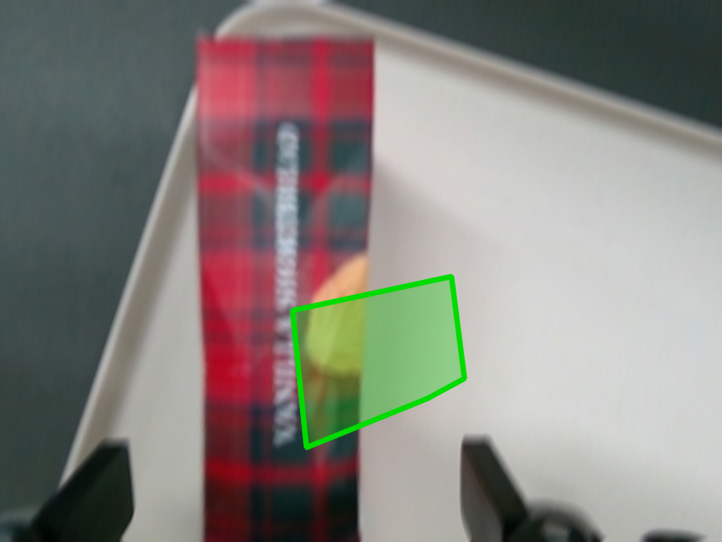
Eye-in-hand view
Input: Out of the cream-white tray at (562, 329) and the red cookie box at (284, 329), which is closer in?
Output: Should be the red cookie box.
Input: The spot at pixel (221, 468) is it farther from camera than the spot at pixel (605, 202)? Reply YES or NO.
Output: NO
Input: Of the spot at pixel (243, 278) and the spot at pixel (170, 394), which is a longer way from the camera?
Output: The spot at pixel (170, 394) is more distant.
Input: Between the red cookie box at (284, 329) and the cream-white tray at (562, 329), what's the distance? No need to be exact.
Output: ~14 centimeters
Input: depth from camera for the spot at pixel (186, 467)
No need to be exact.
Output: Somewhere near 22 centimeters.
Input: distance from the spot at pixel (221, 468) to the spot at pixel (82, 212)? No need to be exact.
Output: 14 centimeters
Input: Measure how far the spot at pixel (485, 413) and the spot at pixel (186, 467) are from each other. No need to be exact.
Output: About 12 centimeters, straight-line.
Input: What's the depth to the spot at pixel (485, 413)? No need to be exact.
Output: 23 centimeters from the camera.
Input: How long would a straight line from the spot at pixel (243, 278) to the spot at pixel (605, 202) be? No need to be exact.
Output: About 17 centimeters, straight-line.
